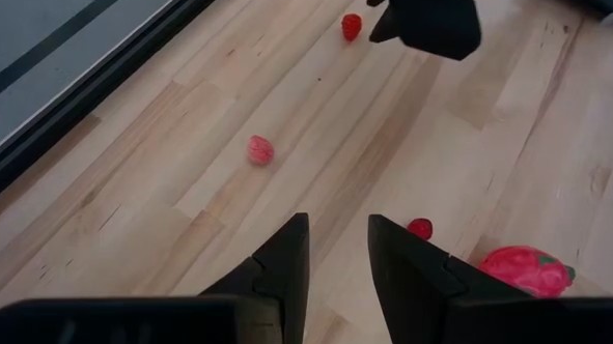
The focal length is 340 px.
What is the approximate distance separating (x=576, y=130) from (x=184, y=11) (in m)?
0.46

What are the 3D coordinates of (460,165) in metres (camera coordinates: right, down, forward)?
(0.159, -0.007, 0.346)

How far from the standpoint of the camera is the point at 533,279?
26.3 centimetres

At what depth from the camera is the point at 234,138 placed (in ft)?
1.11

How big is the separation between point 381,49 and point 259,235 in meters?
0.26

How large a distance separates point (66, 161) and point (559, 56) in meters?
0.56

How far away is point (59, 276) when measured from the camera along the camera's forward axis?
280 millimetres

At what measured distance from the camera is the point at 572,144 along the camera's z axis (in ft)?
1.20

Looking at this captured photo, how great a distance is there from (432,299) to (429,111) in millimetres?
336

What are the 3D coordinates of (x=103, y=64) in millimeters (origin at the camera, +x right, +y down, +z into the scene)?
(-206, -109, 340)

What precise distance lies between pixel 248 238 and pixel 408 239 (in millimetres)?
236

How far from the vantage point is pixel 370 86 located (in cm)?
37.3

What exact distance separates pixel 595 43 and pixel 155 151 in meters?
0.54

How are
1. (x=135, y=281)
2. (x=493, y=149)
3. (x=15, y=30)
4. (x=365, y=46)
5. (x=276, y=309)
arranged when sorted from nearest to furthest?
(x=276, y=309) < (x=135, y=281) < (x=493, y=149) < (x=365, y=46) < (x=15, y=30)

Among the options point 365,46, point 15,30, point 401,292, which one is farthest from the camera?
point 15,30

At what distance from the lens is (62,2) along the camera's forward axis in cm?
140.8

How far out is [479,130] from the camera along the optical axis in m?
0.36

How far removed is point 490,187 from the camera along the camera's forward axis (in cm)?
33.9

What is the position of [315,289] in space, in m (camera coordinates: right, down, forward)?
(0.008, 0.103, 0.292)

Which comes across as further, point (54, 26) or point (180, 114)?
point (54, 26)

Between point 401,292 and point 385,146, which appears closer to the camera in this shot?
point 401,292

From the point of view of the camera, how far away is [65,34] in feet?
4.45

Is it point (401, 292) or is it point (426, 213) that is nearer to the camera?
point (401, 292)
